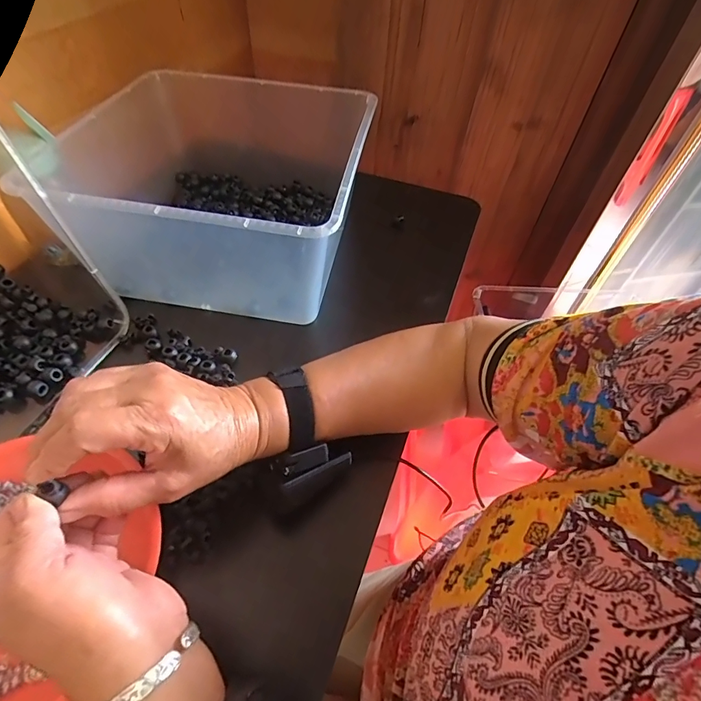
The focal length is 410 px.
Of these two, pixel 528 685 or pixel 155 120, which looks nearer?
pixel 528 685

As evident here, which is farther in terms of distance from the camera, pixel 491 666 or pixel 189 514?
pixel 189 514

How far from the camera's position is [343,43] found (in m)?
0.570

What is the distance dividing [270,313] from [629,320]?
32.8cm

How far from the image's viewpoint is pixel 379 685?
0.335 meters

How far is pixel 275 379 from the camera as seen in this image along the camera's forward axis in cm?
31.7

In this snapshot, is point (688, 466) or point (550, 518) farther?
point (550, 518)

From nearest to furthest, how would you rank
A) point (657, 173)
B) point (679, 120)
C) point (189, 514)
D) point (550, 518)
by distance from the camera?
point (550, 518) → point (189, 514) → point (679, 120) → point (657, 173)

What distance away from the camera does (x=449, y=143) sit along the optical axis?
2.169 ft

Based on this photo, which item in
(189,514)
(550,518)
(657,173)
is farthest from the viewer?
(657,173)

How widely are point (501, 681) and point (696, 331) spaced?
19.7 centimetres

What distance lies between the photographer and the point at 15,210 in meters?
0.442

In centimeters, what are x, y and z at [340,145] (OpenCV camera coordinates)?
(-1.5, -29.8, 59.7)

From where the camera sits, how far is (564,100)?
718 mm

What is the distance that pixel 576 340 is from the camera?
0.864 feet

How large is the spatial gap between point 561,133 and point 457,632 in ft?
2.263

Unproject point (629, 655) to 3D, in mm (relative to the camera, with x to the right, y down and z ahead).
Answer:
(117, 128, 173)

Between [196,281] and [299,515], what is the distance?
0.826 feet

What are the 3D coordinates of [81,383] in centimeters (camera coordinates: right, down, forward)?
(-15.7, 1.9, 24.0)

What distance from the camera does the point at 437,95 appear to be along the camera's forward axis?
604 mm

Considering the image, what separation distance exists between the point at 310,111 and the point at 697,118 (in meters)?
0.489

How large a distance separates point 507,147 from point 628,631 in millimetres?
679

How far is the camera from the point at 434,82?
1.936ft
